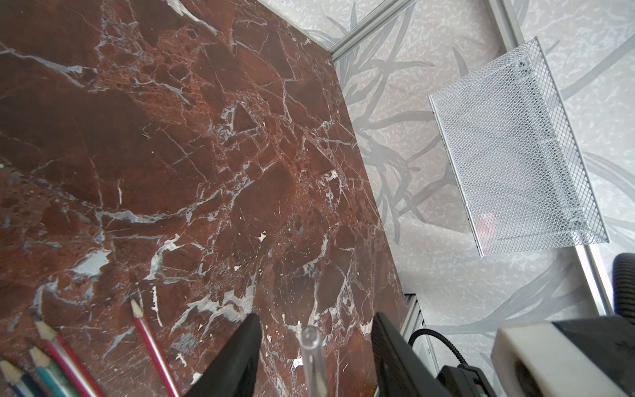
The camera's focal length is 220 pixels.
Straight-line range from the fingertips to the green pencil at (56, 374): 0.17 m.
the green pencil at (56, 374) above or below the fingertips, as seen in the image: Below.
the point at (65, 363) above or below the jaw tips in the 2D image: Below.
